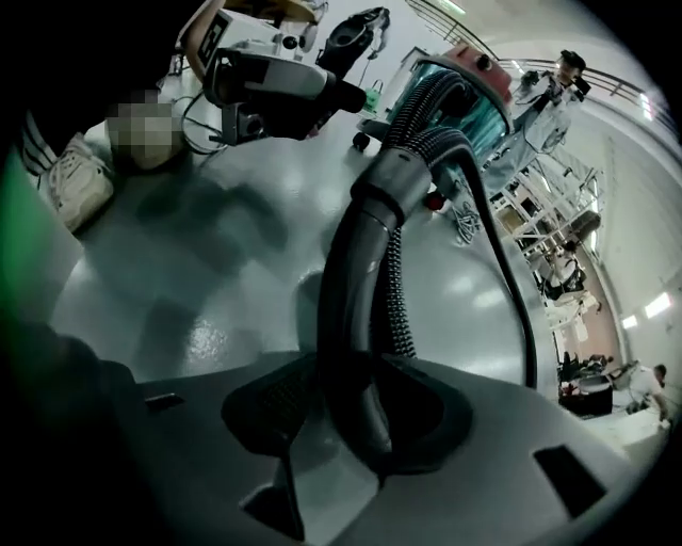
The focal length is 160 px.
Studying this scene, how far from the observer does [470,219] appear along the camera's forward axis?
0.462 meters

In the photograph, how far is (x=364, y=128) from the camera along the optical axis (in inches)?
13.44
